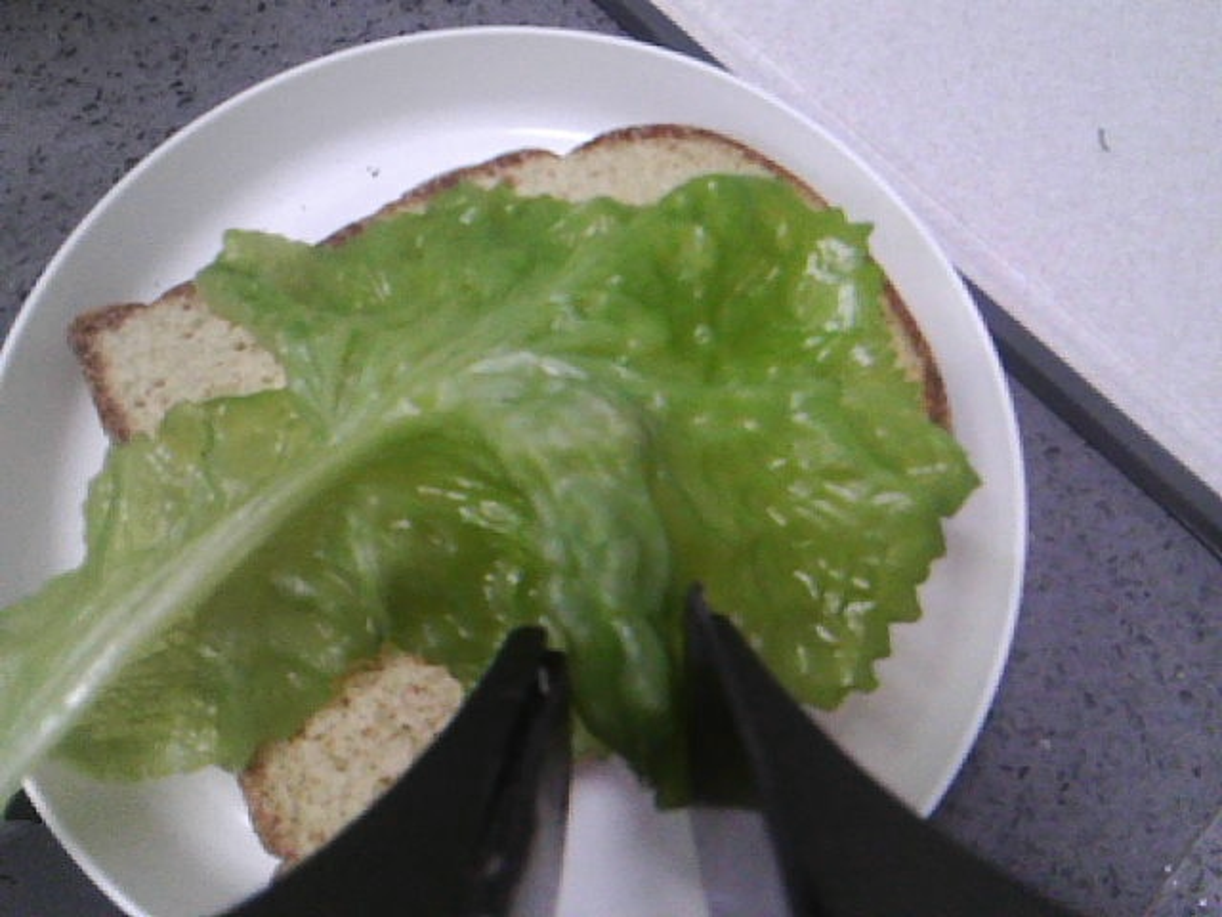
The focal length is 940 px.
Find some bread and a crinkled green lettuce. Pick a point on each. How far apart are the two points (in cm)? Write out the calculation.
Bread: pixel (159, 354), depth ≈ 17.0 cm
Crinkled green lettuce: pixel (558, 411), depth ≈ 12.2 cm
Offset in the image plane ≈ 7.5 cm
Depth offset = 17.0 − 12.2 = 4.8 cm
Distance = √(offset in the image plane² + depth offset²) = √(7.5² + 4.8²) = 8.9 cm
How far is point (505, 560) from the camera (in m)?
0.133
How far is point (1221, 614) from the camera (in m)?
0.182
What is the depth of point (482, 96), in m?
0.206
